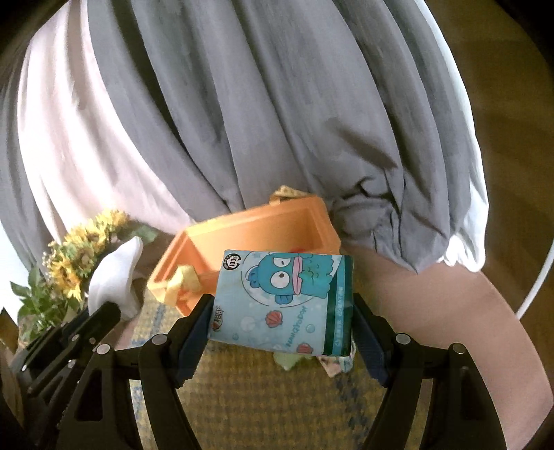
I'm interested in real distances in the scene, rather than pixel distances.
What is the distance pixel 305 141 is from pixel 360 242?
253 millimetres

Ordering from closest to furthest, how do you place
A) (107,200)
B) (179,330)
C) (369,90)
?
(179,330) < (369,90) < (107,200)

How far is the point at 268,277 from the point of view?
103 mm

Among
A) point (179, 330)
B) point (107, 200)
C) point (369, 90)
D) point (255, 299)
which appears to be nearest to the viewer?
point (179, 330)

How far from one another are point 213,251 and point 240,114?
0.28m

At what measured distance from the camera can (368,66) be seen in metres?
0.24

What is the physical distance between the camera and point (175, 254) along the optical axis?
14.32 inches

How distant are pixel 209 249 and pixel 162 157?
221 mm

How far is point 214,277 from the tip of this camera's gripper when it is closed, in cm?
15.6

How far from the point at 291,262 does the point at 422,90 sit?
11.69 inches

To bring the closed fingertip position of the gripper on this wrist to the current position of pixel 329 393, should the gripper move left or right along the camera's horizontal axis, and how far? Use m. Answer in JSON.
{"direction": "right", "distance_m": 0.062}

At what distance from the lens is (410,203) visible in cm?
33.8

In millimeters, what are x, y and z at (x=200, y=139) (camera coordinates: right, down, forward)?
(-156, -192, 366)

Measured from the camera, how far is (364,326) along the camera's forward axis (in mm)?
81

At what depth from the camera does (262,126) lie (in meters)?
0.34

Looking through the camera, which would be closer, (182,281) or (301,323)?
(301,323)

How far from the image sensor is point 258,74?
291 mm

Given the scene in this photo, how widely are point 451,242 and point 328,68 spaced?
0.39 meters

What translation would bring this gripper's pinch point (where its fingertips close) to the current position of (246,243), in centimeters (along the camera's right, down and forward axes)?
(-7.2, -2.4, 30.9)

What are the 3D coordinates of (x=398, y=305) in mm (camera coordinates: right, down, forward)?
(200, 114, 309)

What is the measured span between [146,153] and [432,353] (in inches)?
20.26

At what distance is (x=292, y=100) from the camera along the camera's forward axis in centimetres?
34.9

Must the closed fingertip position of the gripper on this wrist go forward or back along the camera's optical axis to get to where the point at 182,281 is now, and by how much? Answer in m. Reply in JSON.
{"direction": "forward", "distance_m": 0.131}

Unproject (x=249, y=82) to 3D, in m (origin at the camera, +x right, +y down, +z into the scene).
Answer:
(-0.053, -0.263, 0.290)

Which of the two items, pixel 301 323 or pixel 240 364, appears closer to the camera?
pixel 301 323

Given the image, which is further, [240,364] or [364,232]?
[364,232]

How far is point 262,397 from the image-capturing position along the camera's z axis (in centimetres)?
23.1
